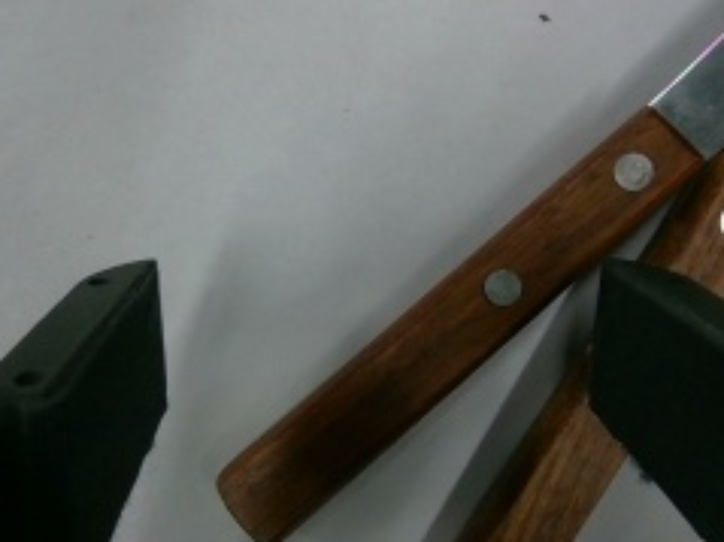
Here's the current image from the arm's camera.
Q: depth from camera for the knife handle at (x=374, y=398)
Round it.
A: 12 centimetres
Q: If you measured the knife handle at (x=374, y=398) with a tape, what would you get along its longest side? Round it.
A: 10 centimetres
